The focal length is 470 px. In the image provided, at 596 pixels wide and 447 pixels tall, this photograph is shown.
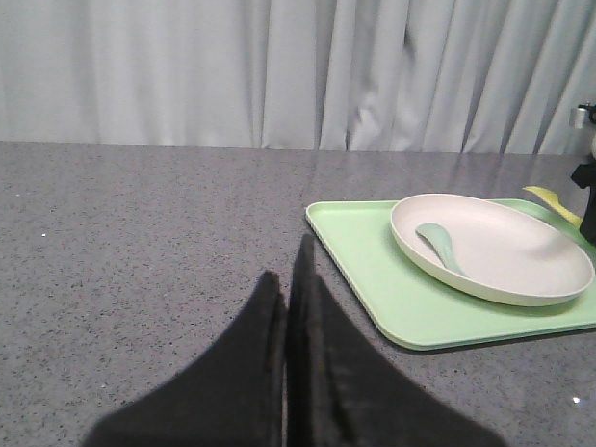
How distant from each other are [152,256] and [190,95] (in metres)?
0.348

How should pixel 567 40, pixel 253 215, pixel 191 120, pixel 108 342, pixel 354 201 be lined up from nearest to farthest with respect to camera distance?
1. pixel 108 342
2. pixel 253 215
3. pixel 354 201
4. pixel 191 120
5. pixel 567 40

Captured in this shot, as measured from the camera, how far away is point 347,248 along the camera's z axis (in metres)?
0.543

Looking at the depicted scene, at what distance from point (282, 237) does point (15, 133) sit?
17.43 inches

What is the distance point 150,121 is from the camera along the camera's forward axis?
0.741 metres

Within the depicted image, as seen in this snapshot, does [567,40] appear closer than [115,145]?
No

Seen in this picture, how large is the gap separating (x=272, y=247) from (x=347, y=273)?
3.78 inches

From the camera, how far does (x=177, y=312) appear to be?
16.19 inches

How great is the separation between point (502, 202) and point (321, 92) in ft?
1.126

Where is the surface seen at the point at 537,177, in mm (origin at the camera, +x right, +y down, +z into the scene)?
(439, -84, 870)

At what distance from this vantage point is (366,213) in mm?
630

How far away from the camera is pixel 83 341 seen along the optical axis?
14.51 inches

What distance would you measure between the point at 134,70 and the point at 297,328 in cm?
68.8

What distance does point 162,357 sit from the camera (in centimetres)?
36.5

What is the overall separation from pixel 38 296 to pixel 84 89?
0.392 meters

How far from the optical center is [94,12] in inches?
25.21

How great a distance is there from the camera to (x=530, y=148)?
1001 mm

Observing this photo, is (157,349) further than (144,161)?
No

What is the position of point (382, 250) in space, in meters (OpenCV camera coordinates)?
(0.098, 0.032, 0.548)

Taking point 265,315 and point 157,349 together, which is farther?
point 157,349

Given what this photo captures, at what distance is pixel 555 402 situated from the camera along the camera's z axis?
0.381m

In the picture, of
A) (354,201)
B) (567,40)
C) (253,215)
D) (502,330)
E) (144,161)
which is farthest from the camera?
(567,40)

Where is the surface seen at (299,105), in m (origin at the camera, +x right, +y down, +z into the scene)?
(0.003, -0.201, 0.794)
